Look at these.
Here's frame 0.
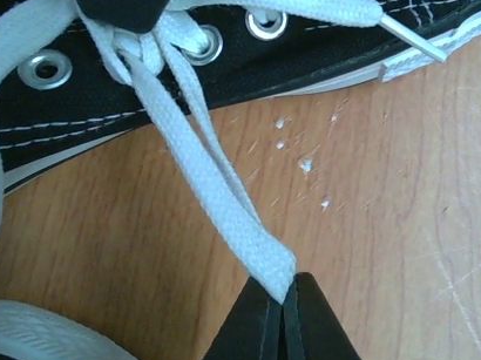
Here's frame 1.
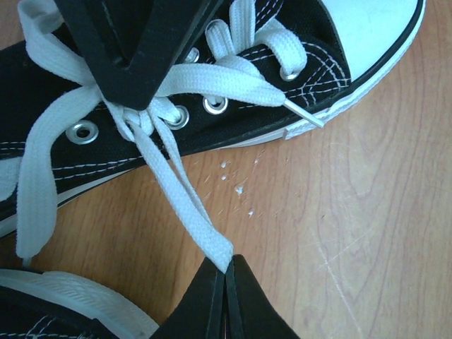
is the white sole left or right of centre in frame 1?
left
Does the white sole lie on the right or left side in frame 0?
left
